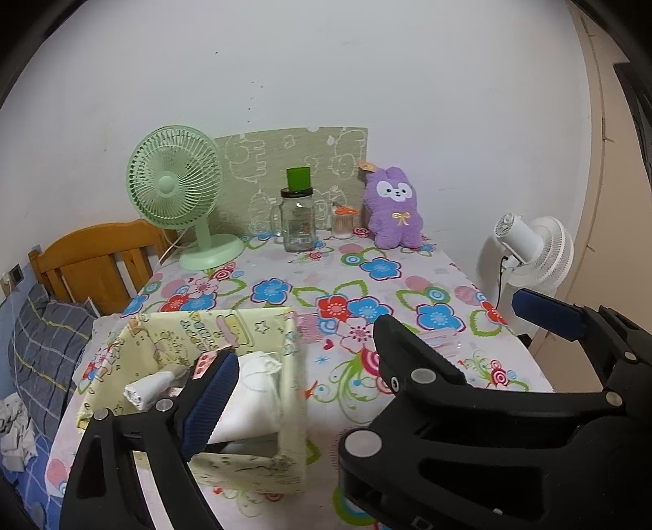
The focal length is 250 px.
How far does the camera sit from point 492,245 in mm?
768

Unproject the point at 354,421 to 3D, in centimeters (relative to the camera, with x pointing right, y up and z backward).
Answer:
(2.7, -14.2, -23.2)

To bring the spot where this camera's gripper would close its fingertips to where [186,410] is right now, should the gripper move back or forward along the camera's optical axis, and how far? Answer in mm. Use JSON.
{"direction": "back", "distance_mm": 63}

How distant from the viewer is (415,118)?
53.8 cm

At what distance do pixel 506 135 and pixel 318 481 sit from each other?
0.97 meters

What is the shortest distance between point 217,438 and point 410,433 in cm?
18.8

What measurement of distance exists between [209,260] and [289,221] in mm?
201

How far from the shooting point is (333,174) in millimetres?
615

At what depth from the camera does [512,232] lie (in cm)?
56.2

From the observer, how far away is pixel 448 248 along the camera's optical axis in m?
0.76

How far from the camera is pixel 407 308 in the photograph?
0.39 m

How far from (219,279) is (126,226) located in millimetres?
438

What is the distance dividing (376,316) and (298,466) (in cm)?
26.5

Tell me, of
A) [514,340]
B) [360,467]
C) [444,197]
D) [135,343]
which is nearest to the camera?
[360,467]

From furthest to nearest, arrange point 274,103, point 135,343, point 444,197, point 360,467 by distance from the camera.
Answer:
point 444,197
point 274,103
point 135,343
point 360,467

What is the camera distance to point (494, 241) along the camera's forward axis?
76.1cm

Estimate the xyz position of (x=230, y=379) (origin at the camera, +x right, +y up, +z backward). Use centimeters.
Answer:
(-4.4, -4.3, -10.2)

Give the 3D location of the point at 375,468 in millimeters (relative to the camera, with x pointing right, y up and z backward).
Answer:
(9, -35, -38)

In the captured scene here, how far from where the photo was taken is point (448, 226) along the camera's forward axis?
2.359 feet

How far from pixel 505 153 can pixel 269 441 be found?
37.42 inches

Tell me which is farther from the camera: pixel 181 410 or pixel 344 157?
pixel 344 157

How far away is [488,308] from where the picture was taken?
0.38m

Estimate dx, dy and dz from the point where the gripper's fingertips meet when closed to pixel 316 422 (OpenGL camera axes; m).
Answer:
(-0.013, -0.108, -0.103)

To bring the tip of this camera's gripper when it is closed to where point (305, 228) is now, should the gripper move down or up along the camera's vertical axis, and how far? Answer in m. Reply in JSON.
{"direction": "up", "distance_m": 0.158}

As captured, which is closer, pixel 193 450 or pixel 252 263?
pixel 193 450

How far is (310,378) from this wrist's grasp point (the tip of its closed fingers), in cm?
17.2

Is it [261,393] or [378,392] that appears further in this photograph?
[378,392]
